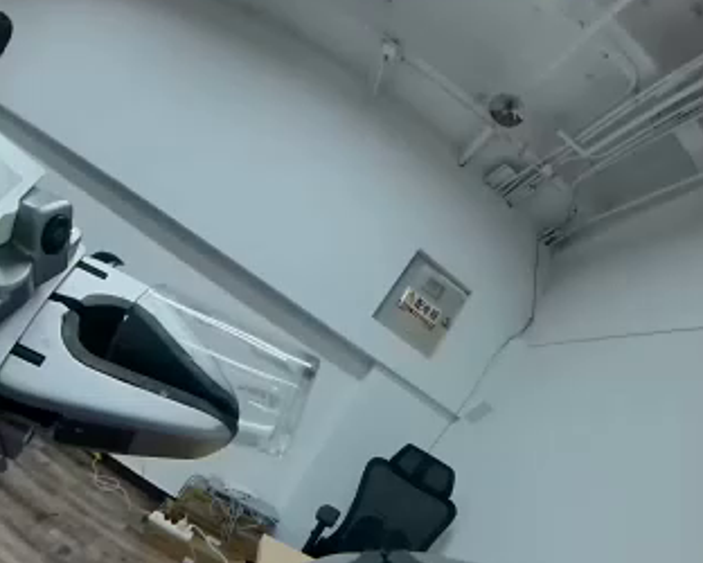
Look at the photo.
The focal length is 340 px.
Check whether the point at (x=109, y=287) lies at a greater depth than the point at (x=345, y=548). no
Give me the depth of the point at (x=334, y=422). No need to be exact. 1.8 meters
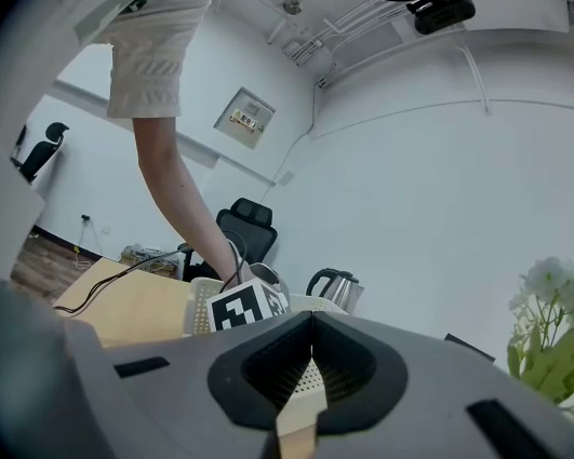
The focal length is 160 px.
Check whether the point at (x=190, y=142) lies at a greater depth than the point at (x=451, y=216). yes
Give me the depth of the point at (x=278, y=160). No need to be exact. 1.7 meters
